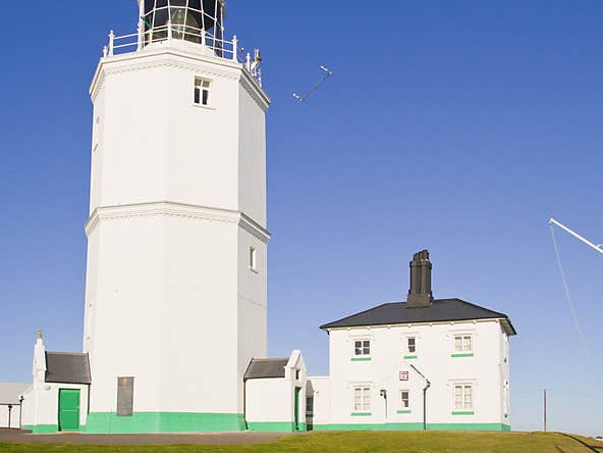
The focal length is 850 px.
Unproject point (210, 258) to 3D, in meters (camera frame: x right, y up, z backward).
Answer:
(-3.97, -1.40, -36.92)

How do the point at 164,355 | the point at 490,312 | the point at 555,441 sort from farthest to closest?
the point at 490,312
the point at 164,355
the point at 555,441

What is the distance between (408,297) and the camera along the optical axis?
146 ft

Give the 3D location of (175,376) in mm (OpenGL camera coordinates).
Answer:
(-5192, -6203, -34815)

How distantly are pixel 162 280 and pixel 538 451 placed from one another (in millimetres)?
17074

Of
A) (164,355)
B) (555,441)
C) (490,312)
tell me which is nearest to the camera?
(555,441)

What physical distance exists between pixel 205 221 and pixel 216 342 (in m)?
5.29

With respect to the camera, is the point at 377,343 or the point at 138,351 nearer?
the point at 138,351

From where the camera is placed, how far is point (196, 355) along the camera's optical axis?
35.6 m

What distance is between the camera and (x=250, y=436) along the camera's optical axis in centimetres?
3126

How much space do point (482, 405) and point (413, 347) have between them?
4.46 meters

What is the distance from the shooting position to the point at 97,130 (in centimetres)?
4051

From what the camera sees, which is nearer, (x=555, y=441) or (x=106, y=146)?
(x=555, y=441)

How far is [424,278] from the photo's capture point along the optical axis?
147ft

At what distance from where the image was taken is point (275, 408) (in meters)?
36.6

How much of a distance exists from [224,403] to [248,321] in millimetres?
4070

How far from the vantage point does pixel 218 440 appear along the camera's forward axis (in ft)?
93.5

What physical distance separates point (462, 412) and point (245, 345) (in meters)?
11.3

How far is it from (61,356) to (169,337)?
478cm

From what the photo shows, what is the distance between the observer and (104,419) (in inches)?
1366

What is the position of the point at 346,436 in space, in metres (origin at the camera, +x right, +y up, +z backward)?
(1.56, -7.21, -28.95)

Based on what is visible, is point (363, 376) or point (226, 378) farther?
point (363, 376)

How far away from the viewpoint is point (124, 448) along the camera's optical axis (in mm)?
24784
